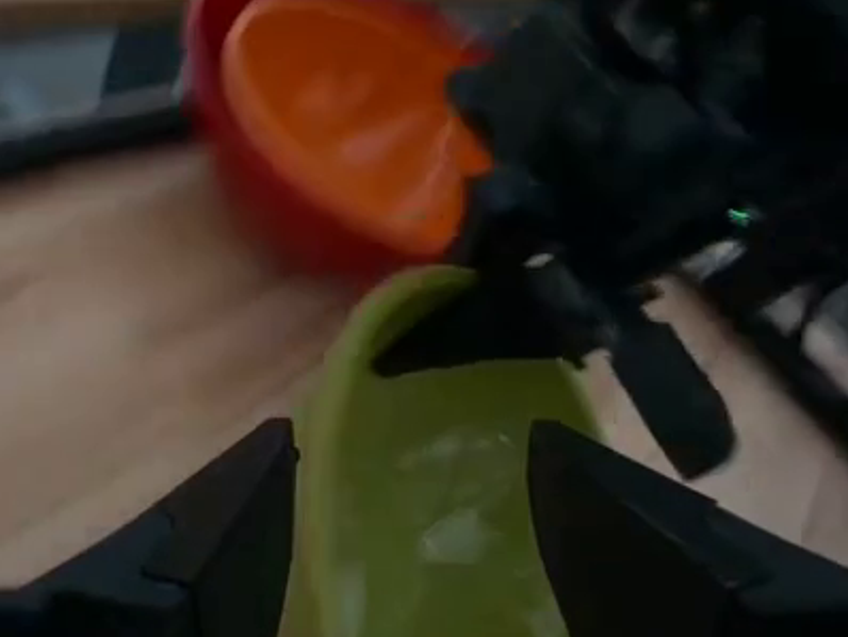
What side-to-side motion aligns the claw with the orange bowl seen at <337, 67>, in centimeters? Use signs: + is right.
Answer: -3.0
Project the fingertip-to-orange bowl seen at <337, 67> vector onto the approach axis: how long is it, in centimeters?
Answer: 42.9
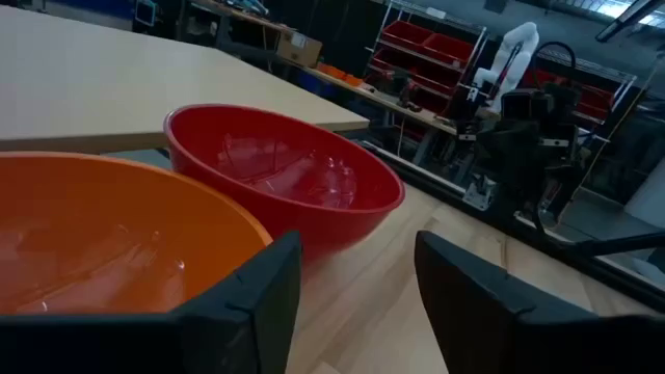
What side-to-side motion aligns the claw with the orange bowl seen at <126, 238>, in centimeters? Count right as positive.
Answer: -17.5
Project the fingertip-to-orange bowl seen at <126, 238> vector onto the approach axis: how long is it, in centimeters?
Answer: 13.7
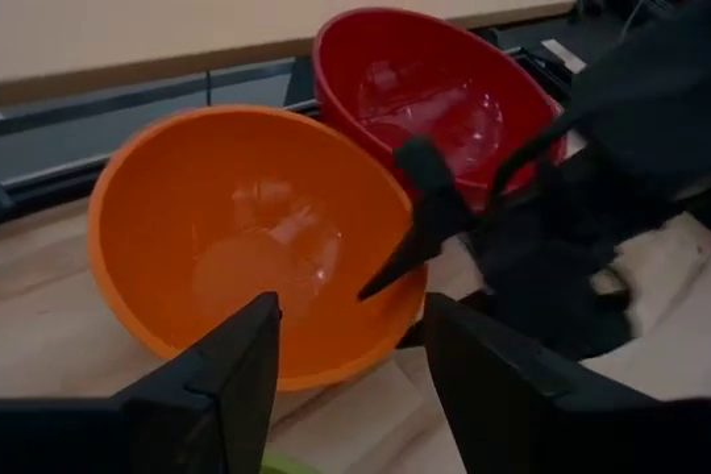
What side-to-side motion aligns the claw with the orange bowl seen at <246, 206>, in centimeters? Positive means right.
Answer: -7.3
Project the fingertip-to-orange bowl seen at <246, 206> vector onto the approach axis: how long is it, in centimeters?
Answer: 24.6
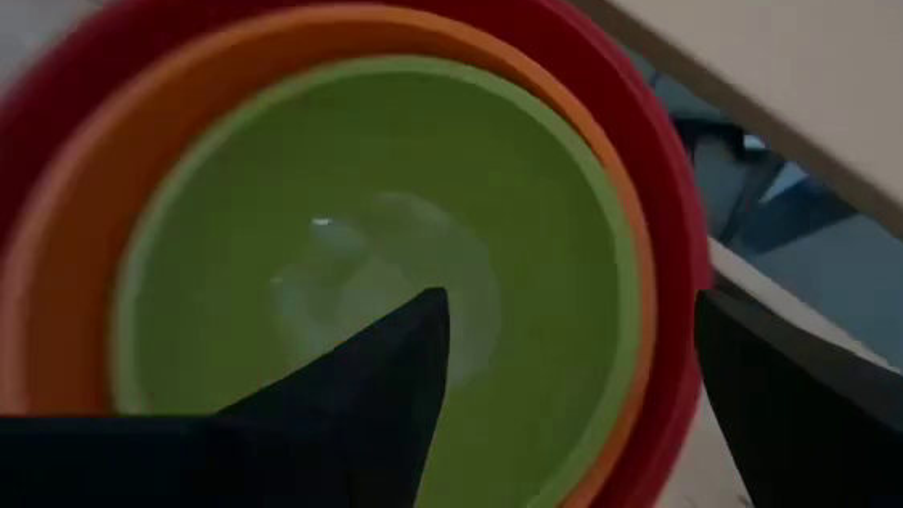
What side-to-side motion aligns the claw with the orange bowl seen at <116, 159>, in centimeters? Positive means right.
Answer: -16.5
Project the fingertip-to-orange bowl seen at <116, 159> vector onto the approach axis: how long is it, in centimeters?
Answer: 9.8
